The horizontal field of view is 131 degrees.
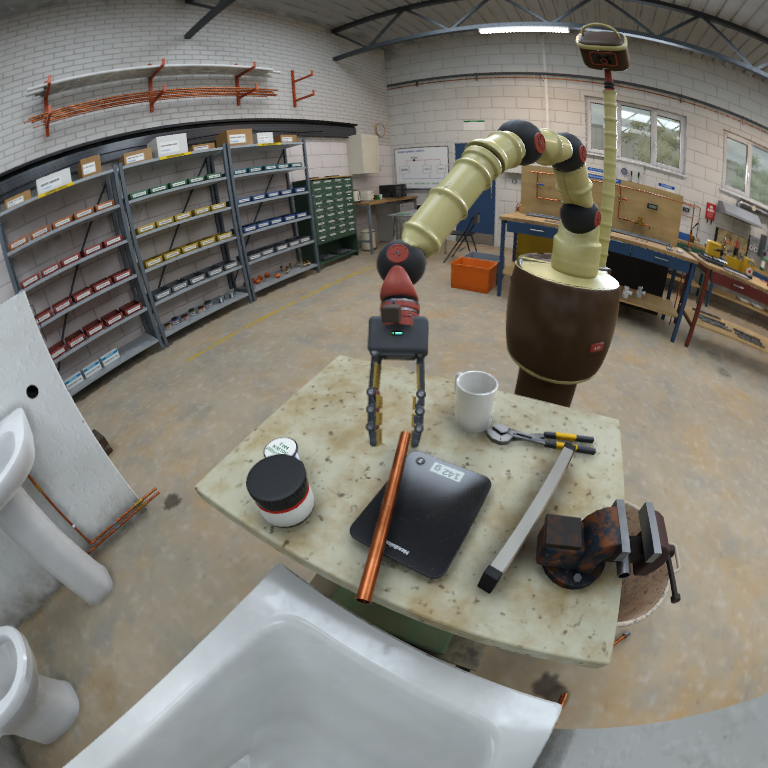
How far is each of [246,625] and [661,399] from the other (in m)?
2.69

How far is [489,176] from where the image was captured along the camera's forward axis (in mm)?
499

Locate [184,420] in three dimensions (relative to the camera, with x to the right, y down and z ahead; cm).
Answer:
(-136.7, 25.0, 200.9)

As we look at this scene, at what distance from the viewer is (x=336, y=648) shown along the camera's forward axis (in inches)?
20.28

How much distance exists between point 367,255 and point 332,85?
3.15 metres

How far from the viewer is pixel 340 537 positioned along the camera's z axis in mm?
505

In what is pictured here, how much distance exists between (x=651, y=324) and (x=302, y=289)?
13.880 ft

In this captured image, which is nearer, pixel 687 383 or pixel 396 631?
pixel 396 631

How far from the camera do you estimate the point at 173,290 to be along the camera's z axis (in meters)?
2.93

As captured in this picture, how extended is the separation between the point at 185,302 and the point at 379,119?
5058 millimetres

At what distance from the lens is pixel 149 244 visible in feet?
9.23

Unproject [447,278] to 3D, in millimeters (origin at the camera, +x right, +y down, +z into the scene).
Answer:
(808, -1343, 4071)

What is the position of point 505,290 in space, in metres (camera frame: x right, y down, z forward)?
(1.426, -1.097, 3.654)

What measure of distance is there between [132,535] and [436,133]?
7.10 metres

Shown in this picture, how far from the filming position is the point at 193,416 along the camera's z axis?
2041 mm

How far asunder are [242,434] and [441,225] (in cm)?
176.2

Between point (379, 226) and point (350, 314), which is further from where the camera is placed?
point (379, 226)

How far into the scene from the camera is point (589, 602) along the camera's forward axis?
0.36m

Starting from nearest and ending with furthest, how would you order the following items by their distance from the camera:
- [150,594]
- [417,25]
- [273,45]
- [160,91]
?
[150,594] < [160,91] < [273,45] < [417,25]

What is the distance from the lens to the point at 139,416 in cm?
206.5

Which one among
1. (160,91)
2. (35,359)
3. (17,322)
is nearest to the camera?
(17,322)

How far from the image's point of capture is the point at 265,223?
3.65 metres

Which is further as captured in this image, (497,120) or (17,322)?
(497,120)
